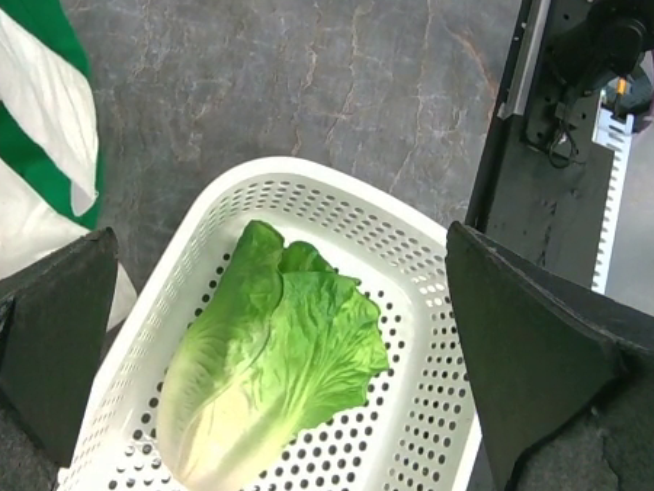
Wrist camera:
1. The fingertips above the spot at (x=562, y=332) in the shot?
Yes.
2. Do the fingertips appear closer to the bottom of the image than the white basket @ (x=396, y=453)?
No.
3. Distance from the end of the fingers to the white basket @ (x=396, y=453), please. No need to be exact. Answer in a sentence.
Distance is 354 mm.
